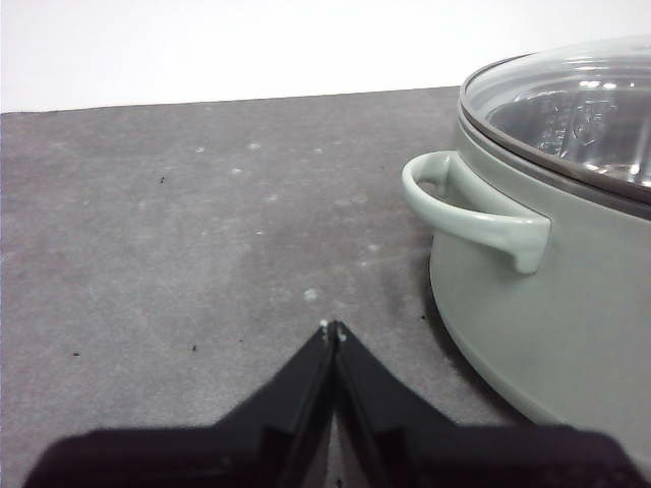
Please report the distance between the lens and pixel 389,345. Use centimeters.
28.2 cm
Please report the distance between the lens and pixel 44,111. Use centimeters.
69.8 cm
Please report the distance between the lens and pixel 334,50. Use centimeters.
69.5 cm
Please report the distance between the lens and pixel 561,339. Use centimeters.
18.1 cm
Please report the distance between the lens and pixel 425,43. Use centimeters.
70.4 cm
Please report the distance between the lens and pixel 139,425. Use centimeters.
24.1 cm
